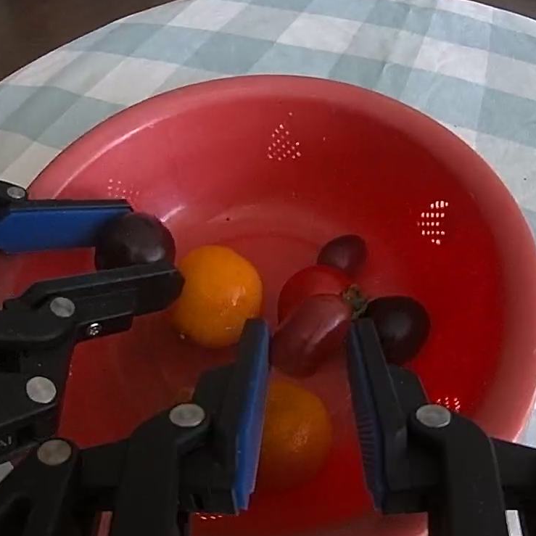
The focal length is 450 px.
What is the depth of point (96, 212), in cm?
14.9
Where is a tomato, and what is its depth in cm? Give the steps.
Location: (314, 281)
Edge pixels: (277, 302), (342, 272)
Apparent span = sqrt((342 - 277)^2 + (302 - 272)^2) = 72 px
Actual span: about 2.7 cm
Distance from the camera = focal length * actual span / apparent span = 450 * 2.7 / 72 = 16.9 cm
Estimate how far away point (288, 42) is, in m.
0.324
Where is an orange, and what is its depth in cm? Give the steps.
Location: (222, 294)
Edge pixels: (210, 348), (224, 246)
Apparent span = sqrt((224 - 210)^2 + (348 - 246)^2) = 103 px
Actual span: about 3.8 cm
Distance from the camera = focal length * actual span / apparent span = 450 * 3.8 / 103 = 16.6 cm
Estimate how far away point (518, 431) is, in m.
0.100
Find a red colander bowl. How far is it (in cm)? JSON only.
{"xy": [262, 166], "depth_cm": 21.2}
